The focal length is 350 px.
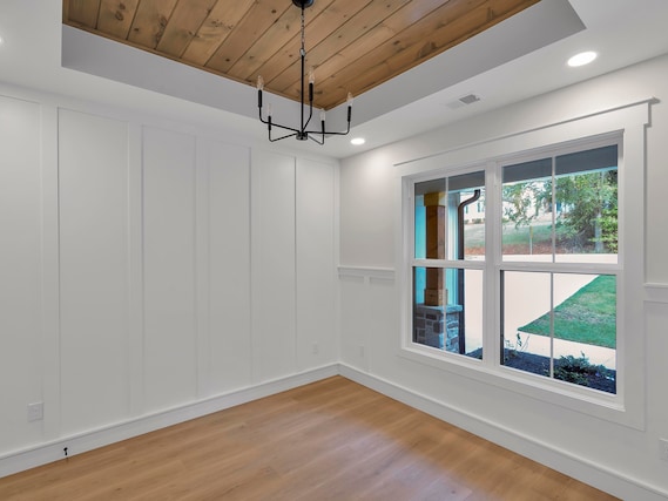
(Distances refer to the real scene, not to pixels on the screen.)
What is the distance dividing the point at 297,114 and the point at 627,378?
119 inches

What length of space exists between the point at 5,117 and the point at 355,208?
9.32 ft

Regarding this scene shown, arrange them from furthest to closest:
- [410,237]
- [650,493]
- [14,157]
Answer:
[410,237] > [14,157] > [650,493]

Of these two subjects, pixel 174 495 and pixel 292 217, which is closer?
pixel 174 495

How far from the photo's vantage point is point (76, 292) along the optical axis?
8.07ft

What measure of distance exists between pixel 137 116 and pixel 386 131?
202cm

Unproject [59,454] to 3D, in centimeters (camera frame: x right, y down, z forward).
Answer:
(-187, 139, 238)

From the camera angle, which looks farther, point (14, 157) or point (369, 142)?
point (369, 142)

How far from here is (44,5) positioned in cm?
149

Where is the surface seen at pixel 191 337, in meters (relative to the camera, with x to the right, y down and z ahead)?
(-1.21, 0.74, 2.97)

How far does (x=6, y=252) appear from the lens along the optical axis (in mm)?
2236

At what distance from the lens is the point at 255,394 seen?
3334 mm

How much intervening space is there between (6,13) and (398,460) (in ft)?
10.6

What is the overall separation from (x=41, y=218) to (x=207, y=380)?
5.73 feet

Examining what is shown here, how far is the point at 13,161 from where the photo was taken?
88.9 inches

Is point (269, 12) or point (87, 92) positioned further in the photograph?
point (87, 92)

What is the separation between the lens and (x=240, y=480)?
2200 mm

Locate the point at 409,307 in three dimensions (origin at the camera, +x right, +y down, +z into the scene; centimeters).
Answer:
(73, 56, 335)

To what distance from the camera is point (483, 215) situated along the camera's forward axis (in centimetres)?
278

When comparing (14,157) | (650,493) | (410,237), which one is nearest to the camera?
(650,493)

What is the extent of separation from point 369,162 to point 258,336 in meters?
2.08

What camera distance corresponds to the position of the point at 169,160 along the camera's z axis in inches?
112

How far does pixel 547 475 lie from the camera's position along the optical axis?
2.20 metres
